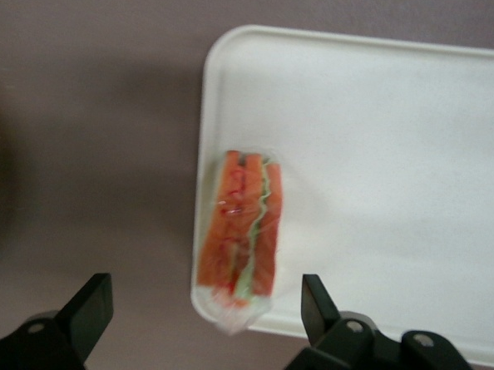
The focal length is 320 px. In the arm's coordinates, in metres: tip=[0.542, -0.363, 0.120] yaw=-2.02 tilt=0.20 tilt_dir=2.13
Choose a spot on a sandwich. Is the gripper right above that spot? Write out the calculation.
Sandwich: at (243, 233)
Spot straight below the gripper: (220, 240)
Error right in the image ≈ 0.014 m
Error up in the image ≈ 0.001 m
Image right, in the arm's axes = (cos(yaw), sin(yaw)) = (cos(-2.02), sin(-2.02)) = (-0.434, -0.901)
Image up, in the arm's axes = (-sin(yaw), cos(yaw)) = (0.901, -0.434)
Move = error right × image right + error up × image up = 0.014 × (-0.434, -0.901) + 0.001 × (0.901, -0.434) = (-0.005, -0.013) m
Target = tip + move = (0.542, -0.363) + (-0.005, -0.013) = (0.537, -0.376) m
Length of the move = √((-0.005)² + (-0.013)²) = 0.014 m
Lined up (within 0.02 m)? 0.014 < 0.02, so yes
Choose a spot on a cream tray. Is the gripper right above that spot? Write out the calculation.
Cream tray: at (380, 180)
Spot straight below the gripper: (220, 240)
Error right in the image ≈ 0.118 m
Error up in the image ≈ 0.013 m
Image right, in the arm's axes = (cos(yaw), sin(yaw)) = (cos(-2.02), sin(-2.02)) = (-0.434, -0.901)
Image up, in the arm's axes = (-sin(yaw), cos(yaw)) = (0.901, -0.434)
Move = error right × image right + error up × image up = 0.118 × (-0.434, -0.901) + 0.013 × (0.901, -0.434) = (-0.039, -0.112) m
Target = tip + move = (0.542, -0.363) + (-0.039, -0.112) = (0.503, -0.475) m
Length of the move = √((-0.039)² + (-0.112)²) = 0.119 m
Lined up (within 0.02 m)? 0.119 ≥ 0.02, so no
